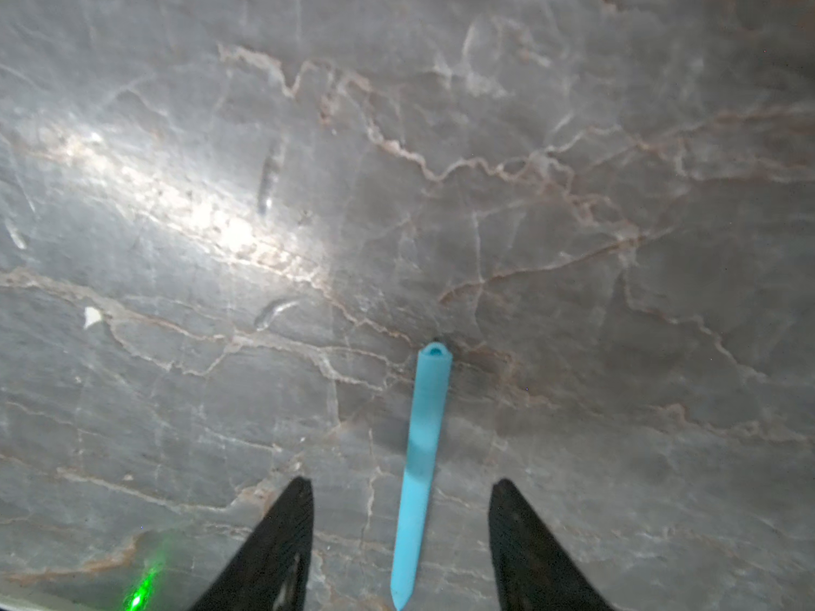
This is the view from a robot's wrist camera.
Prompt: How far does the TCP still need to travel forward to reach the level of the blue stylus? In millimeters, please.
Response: 17 mm.

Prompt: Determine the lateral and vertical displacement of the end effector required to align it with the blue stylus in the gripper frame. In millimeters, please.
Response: Right: 5 mm, up: 29 mm.

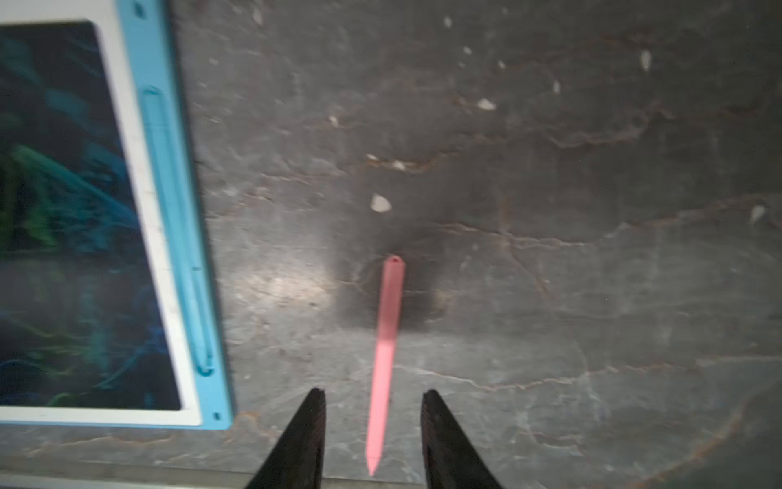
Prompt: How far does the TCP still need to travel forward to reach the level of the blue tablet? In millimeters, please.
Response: 39 mm.

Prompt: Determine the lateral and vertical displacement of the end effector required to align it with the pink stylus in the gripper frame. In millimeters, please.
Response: Right: 3 mm, up: 4 mm.

